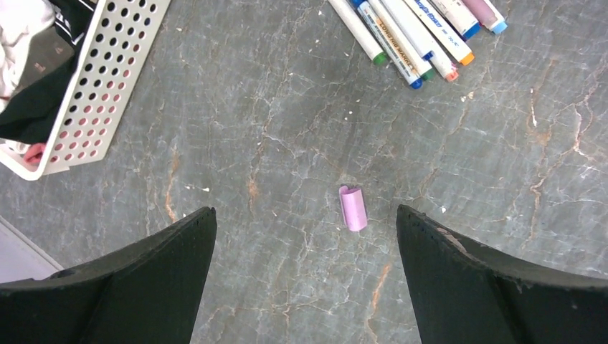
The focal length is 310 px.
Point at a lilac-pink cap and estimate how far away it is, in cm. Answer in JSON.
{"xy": [351, 195], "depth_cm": 30.0}
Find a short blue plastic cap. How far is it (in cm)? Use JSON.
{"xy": [501, 26], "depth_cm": 26.1}
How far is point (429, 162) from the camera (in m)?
0.299
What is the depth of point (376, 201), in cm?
31.6
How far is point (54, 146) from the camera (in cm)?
30.1
